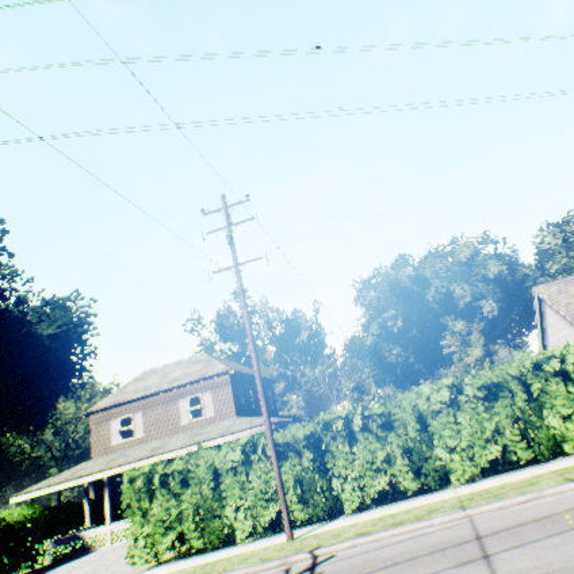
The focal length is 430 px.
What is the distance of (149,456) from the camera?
88.0ft

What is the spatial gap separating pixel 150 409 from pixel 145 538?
13983 millimetres

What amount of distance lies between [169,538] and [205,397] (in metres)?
14.5

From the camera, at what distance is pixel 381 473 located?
48.4ft

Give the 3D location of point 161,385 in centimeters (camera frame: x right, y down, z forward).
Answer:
(-847, 663, 3147)

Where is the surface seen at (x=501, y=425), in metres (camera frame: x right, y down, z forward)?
(7.07, 4.50, 14.21)

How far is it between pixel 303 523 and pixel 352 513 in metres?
1.99

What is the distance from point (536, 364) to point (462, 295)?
5657cm

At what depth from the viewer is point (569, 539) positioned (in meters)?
7.50

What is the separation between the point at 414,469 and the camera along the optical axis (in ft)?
48.1

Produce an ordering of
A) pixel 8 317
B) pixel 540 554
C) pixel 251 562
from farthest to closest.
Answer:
pixel 8 317 > pixel 251 562 > pixel 540 554

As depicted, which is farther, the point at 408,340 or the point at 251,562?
the point at 408,340

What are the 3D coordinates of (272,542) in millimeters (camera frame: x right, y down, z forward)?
(-348, 7691, 14111)

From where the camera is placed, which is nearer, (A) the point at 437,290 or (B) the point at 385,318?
(B) the point at 385,318

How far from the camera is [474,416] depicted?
46.8 ft

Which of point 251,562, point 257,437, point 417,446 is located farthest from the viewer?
point 257,437

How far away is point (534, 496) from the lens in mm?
10533

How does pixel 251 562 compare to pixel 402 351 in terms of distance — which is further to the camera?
pixel 402 351

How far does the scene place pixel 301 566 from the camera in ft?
36.0

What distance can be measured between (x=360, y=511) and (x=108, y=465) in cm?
1841

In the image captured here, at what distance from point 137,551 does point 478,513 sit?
1150 cm

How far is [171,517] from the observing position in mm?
16010

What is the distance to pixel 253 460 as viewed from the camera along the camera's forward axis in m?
16.0
